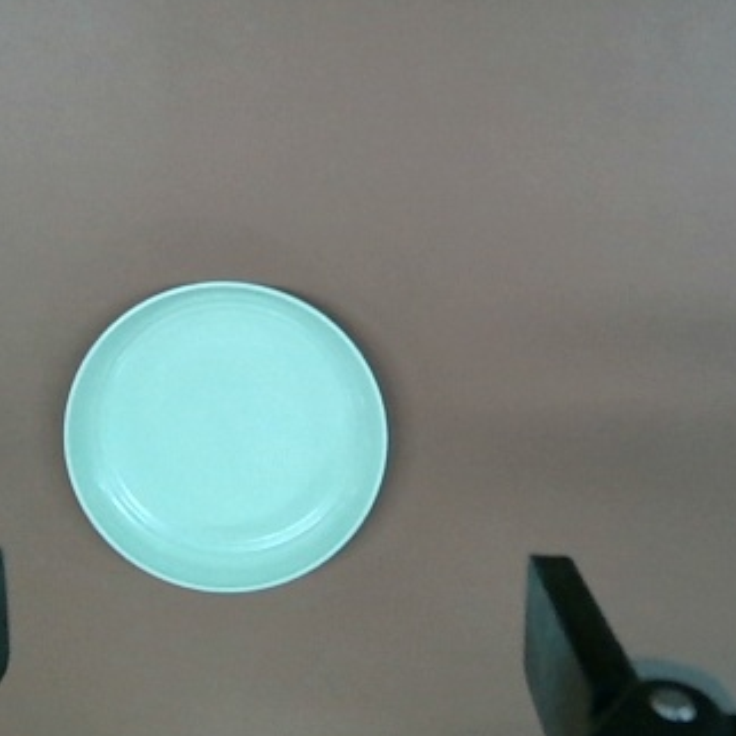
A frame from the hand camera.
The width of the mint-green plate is 197 millimeters.
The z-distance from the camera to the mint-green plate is 562 millimeters.
